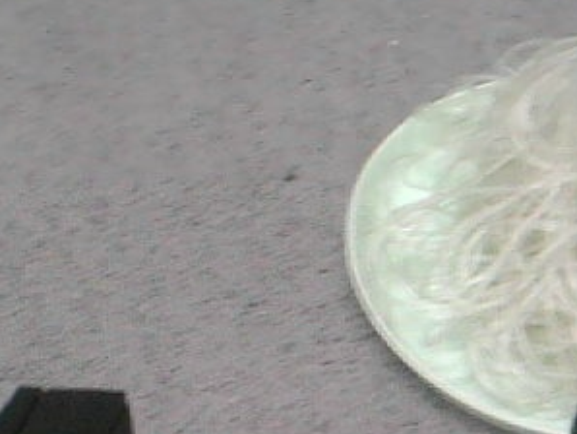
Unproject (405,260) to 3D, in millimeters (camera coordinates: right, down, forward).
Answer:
(45, 17, 365)

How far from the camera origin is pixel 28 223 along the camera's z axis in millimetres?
405

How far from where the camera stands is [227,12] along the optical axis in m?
0.501

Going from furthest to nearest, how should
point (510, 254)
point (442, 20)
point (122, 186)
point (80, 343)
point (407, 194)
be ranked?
point (442, 20)
point (122, 186)
point (407, 194)
point (80, 343)
point (510, 254)

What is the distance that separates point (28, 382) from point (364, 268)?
0.128 m

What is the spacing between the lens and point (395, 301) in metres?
0.349

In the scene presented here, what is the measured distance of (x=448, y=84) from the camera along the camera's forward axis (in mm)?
449

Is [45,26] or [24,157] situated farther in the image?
[45,26]

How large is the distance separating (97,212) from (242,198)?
6.1 cm

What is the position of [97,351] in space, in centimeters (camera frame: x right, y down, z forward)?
(-7.0, 5.0, 35.7)

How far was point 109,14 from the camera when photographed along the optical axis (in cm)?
50.6

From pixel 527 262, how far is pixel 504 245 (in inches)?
0.52

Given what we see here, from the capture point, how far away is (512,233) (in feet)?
1.063

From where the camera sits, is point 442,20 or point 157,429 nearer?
point 157,429

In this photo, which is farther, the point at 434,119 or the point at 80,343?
the point at 434,119

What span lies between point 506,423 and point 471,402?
13 mm

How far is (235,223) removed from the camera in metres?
0.396

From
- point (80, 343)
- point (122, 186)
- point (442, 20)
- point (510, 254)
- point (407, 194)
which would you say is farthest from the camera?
point (442, 20)

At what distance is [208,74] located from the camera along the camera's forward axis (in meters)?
0.466

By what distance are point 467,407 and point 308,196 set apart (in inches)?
5.01

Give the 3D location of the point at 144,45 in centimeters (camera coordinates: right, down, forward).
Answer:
(-7.2, -8.6, 48.6)

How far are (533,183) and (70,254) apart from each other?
7.37 inches

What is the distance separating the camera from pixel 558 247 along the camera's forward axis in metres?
0.305
